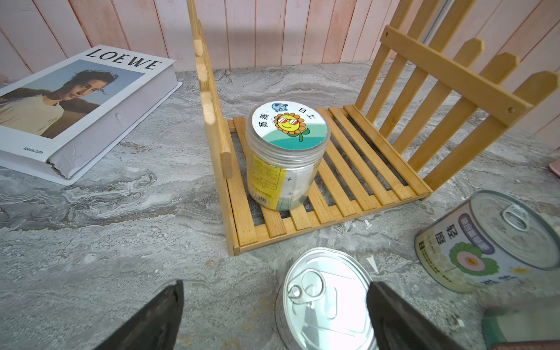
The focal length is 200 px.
The surface at <397, 272> closer than the surface at <166, 52>? Answer: Yes
Camera distance of the surface at <189, 285> (cm)? Answer: 19.4
I'd like to know which is nearer the camera: the surface at <478, 129> or the surface at <423, 150>. Answer: surface at <478, 129>
What's the depth of the surface at <379, 227> in this frame (cm)? Answer: 25.3
Distance of the surface at <203, 221> from the lens (cm)? Answer: 23.4
